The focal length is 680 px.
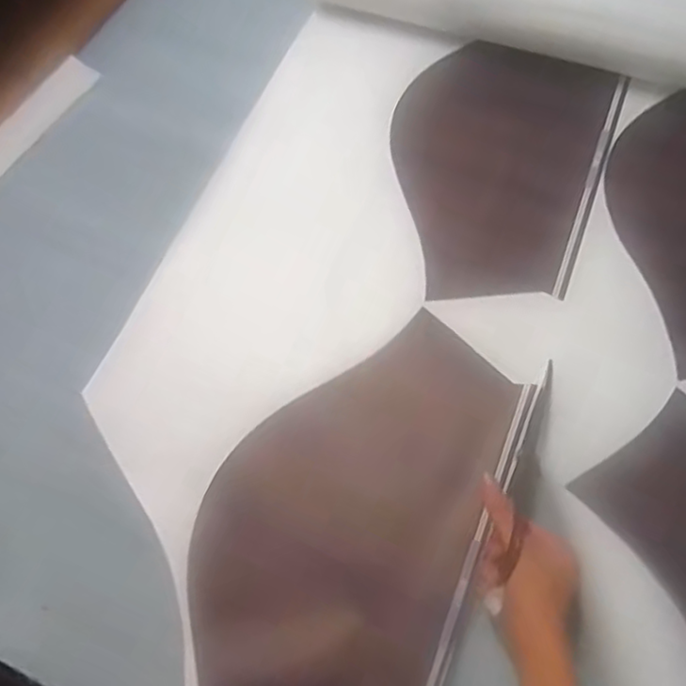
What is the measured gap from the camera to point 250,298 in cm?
73.9

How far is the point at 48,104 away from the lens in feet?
2.906

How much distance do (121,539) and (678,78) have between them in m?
0.840

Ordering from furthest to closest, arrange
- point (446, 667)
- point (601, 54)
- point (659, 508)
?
1. point (601, 54)
2. point (659, 508)
3. point (446, 667)

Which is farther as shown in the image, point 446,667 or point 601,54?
point 601,54

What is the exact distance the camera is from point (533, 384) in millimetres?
672

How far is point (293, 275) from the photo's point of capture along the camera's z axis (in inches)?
29.87

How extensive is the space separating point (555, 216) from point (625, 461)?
0.918ft

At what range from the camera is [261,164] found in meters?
0.796

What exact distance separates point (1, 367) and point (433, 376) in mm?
546

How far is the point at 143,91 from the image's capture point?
2.990 feet

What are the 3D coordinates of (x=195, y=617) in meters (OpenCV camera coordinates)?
(-0.128, 0.243, 0.638)

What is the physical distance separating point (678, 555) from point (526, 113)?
1.741 feet

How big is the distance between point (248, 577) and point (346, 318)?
0.272 meters

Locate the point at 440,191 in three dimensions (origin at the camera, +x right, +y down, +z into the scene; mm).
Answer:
(119, -182, 783)

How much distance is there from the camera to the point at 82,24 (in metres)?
1.031

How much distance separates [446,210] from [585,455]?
12.40 inches

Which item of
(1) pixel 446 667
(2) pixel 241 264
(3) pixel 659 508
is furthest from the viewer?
(2) pixel 241 264

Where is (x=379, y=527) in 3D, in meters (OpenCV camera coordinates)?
(0.039, 0.171, 0.653)

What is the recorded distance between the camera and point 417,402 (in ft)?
2.222

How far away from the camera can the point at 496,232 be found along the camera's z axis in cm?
75.2

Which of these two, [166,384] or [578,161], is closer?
[166,384]

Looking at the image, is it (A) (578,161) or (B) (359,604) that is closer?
(B) (359,604)
